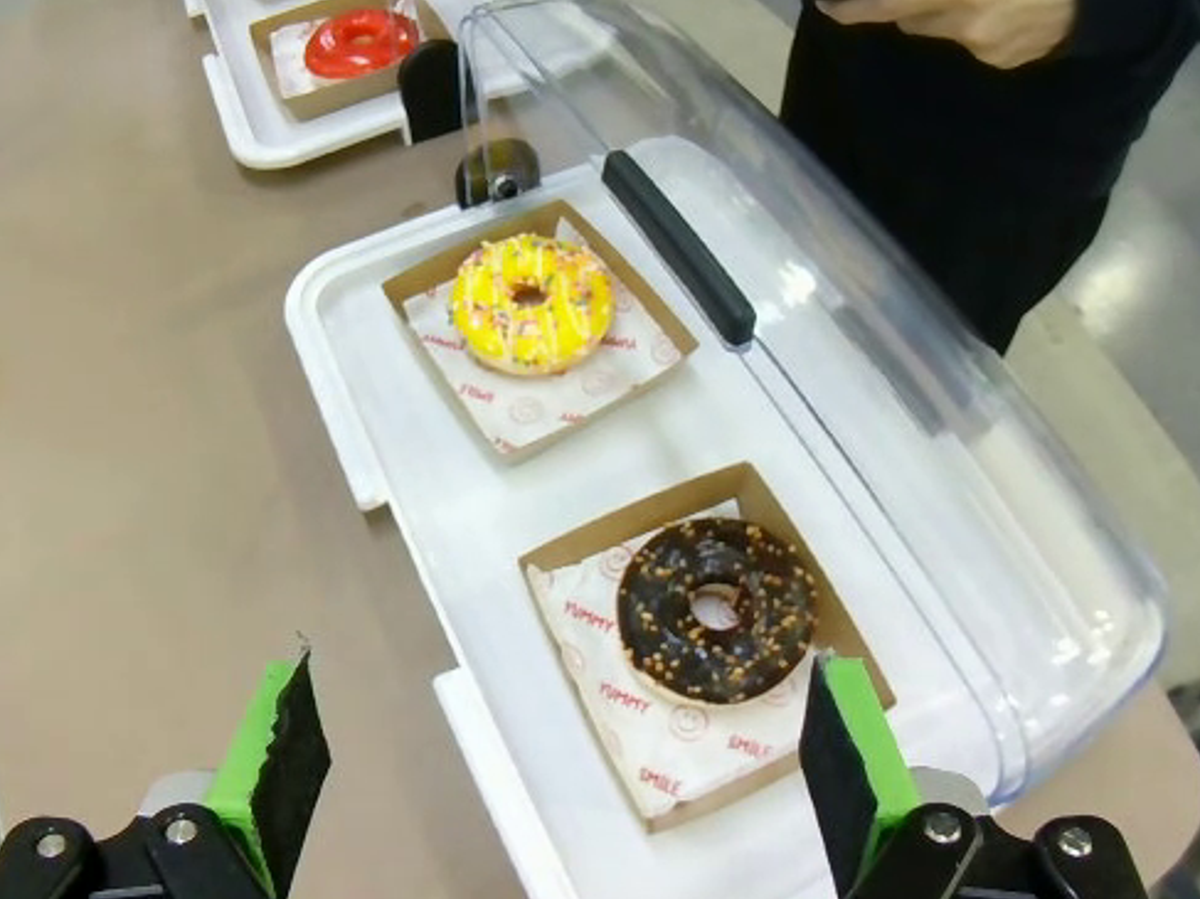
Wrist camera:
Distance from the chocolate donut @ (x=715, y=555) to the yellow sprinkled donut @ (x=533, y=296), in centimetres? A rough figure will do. 19 centimetres.
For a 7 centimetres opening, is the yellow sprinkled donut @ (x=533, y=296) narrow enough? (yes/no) No.
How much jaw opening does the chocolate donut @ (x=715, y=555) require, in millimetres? 92 millimetres.
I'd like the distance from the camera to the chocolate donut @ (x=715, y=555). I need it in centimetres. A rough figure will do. 41 centimetres.
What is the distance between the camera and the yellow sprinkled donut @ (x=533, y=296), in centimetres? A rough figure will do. 51 centimetres.
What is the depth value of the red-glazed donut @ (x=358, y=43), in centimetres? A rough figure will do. 66 centimetres.
